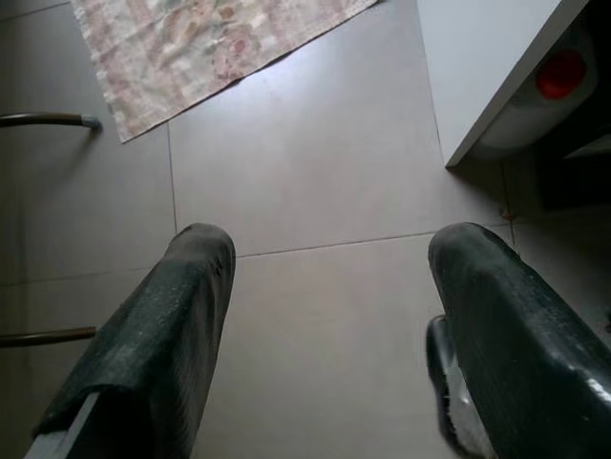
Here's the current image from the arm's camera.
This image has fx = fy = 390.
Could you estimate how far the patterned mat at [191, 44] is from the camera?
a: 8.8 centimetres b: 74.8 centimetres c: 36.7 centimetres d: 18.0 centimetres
b: 74.8 centimetres
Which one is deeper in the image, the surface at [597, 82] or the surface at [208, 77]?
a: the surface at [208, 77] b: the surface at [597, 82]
a: the surface at [208, 77]
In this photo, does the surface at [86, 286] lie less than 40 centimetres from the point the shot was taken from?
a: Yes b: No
b: No
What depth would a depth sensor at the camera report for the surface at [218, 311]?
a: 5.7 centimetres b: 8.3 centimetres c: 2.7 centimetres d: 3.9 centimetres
b: 8.3 centimetres
